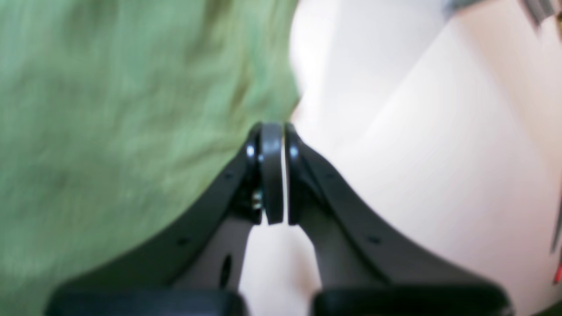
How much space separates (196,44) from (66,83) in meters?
0.088

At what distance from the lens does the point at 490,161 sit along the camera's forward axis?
42.1 centimetres

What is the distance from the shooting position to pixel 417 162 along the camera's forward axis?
31.6 centimetres

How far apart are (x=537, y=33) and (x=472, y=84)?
30.4cm

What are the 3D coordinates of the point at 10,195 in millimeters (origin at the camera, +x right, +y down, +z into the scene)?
(-169, 23, 147)

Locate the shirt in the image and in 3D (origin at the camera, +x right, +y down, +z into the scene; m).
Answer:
(109, 109), at (-0.119, -0.034, 0.165)

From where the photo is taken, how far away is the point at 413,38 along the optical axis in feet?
0.968

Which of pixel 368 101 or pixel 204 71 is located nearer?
pixel 204 71

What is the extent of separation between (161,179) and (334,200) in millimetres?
145

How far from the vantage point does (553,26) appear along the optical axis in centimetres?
54.4

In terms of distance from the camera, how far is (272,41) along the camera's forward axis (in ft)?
0.675

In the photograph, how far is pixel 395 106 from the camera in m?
0.288

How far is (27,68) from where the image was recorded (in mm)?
142

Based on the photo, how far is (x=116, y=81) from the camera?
0.164 meters

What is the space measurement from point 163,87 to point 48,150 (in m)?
0.082

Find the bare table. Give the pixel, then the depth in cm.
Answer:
[416, 153], 31.5 cm

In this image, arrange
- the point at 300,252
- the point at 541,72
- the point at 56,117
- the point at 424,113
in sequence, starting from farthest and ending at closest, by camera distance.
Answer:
the point at 541,72, the point at 424,113, the point at 300,252, the point at 56,117

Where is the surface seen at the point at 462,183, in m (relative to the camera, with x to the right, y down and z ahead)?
(0.285, 0.039, 0.378)

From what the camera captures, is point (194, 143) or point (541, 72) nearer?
point (194, 143)
